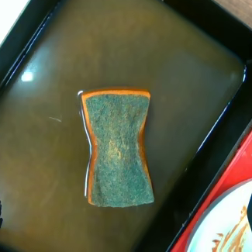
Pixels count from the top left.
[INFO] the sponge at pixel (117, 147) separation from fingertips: 9.8cm.
